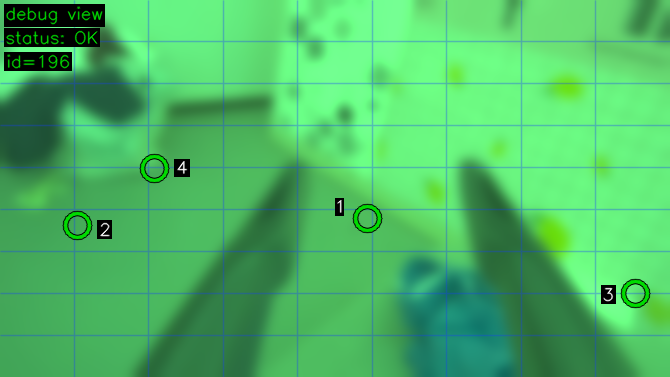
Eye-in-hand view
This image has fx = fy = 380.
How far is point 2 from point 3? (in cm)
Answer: 140.6
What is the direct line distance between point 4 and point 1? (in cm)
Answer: 76.1
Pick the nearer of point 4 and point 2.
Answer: point 2
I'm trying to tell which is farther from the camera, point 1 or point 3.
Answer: point 1
